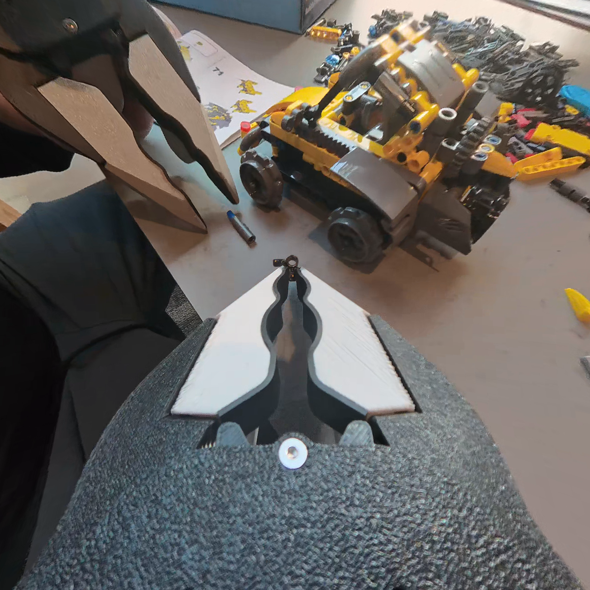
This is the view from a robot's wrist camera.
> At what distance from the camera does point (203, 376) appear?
It's roughly 2.8 inches from the lens.
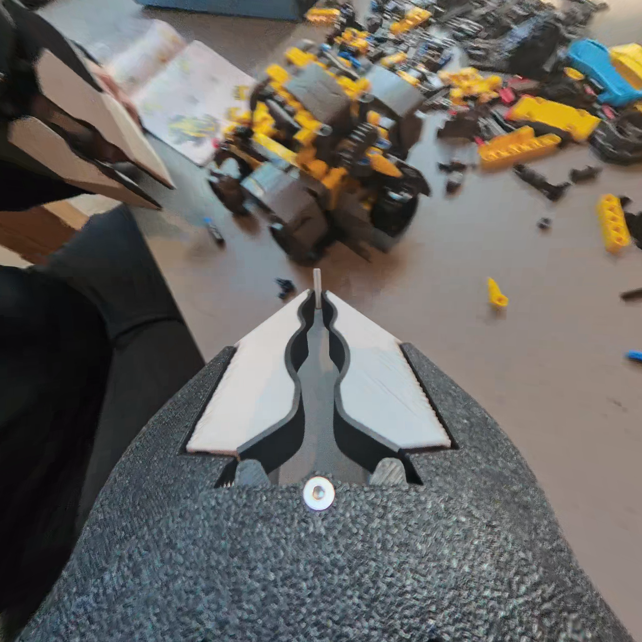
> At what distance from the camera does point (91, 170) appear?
It's roughly 7.4 inches from the lens.
